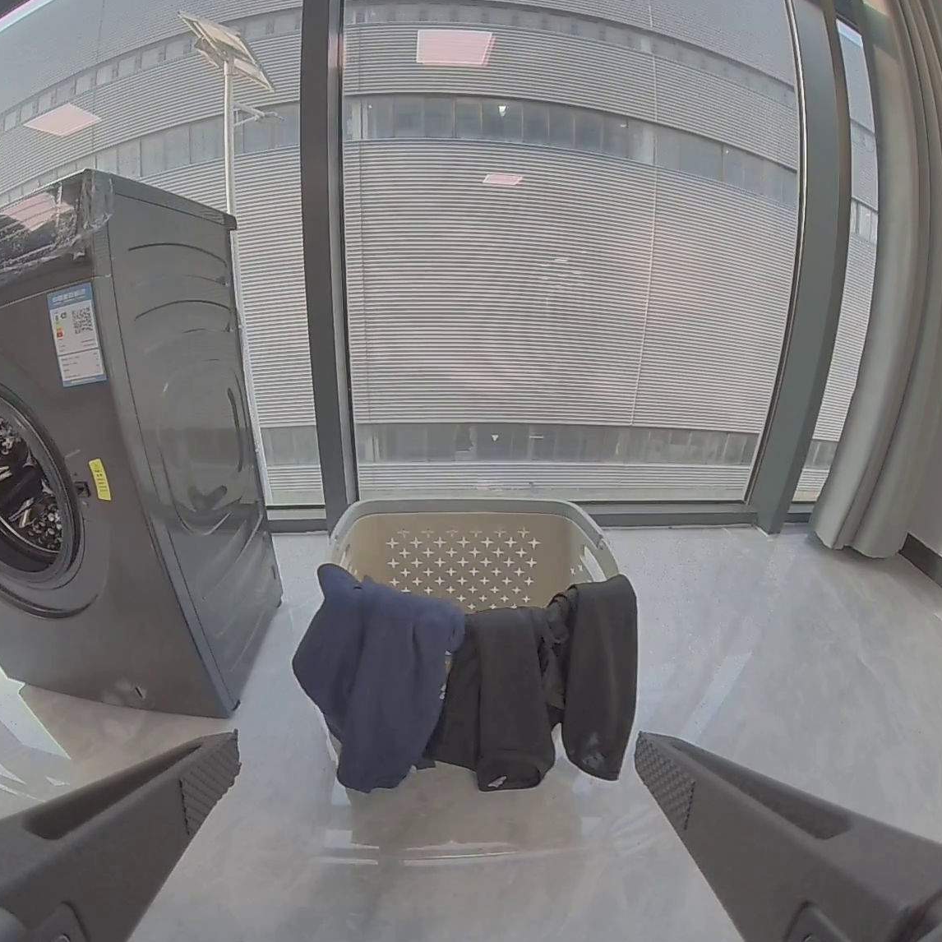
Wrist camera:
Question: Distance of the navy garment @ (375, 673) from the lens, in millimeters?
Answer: 473 millimeters

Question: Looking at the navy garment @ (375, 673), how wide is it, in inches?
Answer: 7.4 inches

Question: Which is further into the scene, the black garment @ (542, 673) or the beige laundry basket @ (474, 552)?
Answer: The beige laundry basket

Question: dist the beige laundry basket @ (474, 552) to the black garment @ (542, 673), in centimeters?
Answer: 28.4 centimeters

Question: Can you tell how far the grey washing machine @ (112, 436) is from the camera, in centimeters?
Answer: 42.9 centimeters

